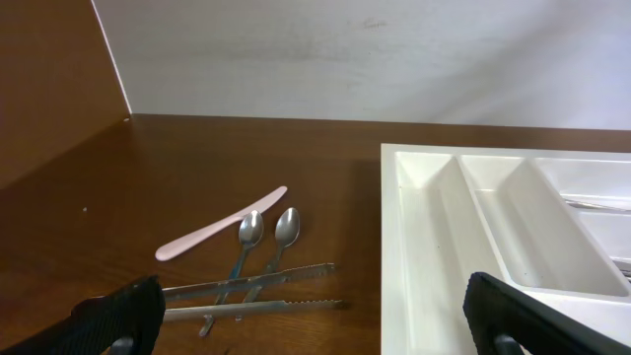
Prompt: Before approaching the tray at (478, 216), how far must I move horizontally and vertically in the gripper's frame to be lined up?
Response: right 15.5 cm, then down 9.4 cm

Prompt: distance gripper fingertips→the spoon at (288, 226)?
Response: 25.8 cm

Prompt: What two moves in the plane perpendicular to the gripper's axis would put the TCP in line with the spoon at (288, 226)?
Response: left 3.1 cm, then down 12.9 cm

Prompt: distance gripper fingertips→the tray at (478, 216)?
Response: 26.0 cm

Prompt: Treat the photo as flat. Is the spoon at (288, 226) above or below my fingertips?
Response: above

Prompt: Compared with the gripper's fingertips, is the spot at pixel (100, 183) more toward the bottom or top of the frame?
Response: top

